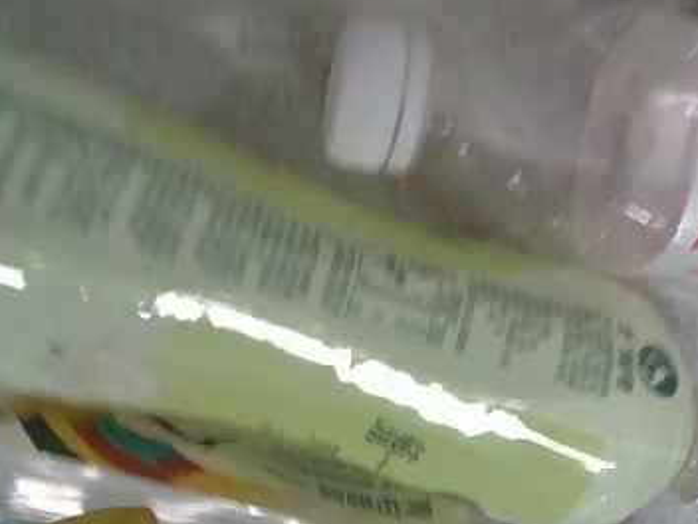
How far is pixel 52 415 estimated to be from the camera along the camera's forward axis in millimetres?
157

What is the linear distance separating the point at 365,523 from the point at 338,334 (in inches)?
1.77

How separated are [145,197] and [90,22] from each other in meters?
0.072

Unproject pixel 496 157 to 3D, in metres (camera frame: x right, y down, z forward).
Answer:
(0.032, -0.022, 0.164)

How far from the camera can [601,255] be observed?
6.56 inches

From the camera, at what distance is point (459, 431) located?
6.24 inches

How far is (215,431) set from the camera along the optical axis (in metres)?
0.159

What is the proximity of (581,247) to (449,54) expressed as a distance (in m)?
0.051

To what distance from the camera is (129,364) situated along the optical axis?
148 millimetres

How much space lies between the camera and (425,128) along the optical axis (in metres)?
0.164

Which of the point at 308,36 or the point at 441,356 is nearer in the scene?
the point at 441,356

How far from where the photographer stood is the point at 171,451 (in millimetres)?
161

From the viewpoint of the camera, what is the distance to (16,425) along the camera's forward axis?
155 millimetres

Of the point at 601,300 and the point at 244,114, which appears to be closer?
the point at 601,300

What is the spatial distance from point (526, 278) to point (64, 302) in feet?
0.290

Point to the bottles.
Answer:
[280, 354]

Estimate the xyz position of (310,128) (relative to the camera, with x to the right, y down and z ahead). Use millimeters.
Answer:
(-9, -34, 204)

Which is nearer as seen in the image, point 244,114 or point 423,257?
point 423,257
